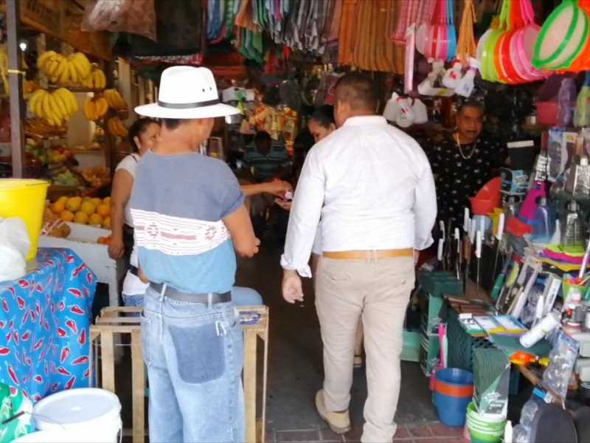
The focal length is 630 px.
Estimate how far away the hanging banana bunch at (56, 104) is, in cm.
466.8
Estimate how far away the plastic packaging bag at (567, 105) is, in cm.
344.9
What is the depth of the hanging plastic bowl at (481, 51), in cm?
330.7
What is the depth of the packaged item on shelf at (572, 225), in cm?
312.3
